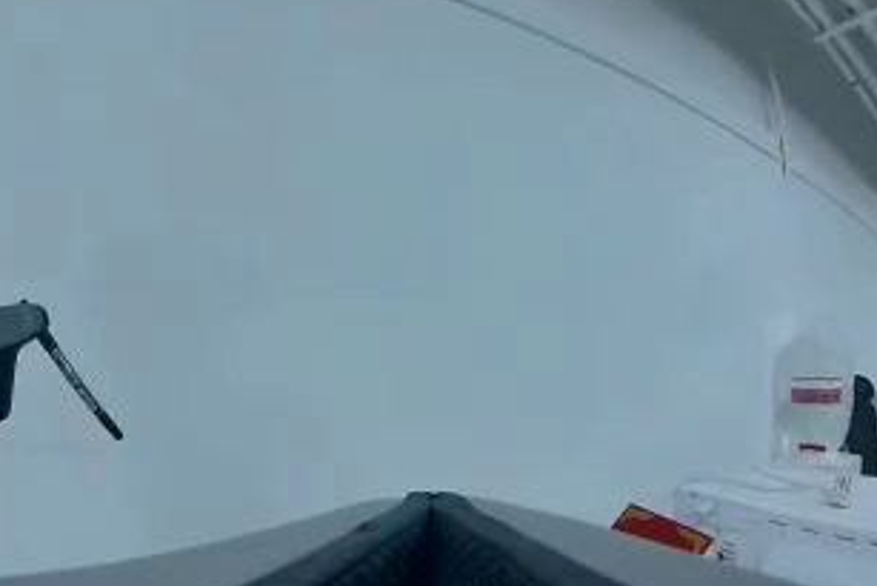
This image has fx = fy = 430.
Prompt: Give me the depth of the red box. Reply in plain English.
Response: The red box sits about 22.6 inches away.

